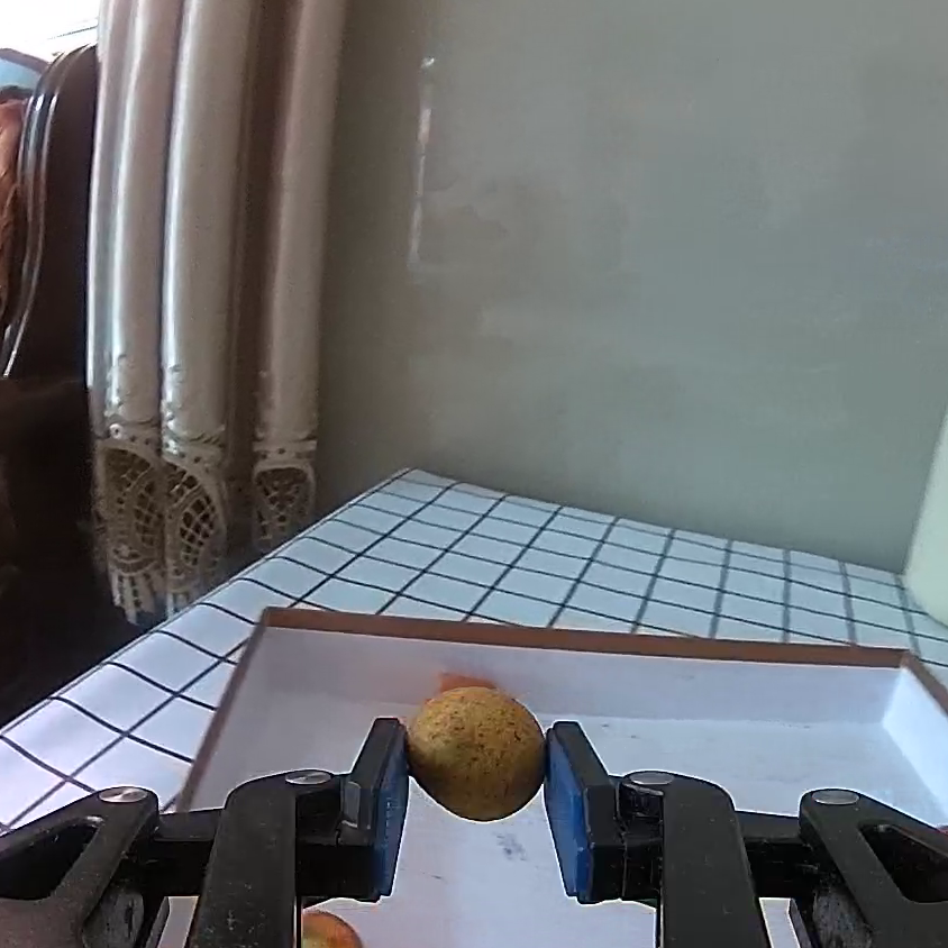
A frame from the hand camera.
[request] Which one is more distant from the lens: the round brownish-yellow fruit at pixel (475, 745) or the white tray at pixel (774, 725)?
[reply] the white tray
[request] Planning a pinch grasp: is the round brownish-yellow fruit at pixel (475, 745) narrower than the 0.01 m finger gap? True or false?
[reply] false
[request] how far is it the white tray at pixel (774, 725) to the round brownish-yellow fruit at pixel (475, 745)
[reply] 30.4 cm
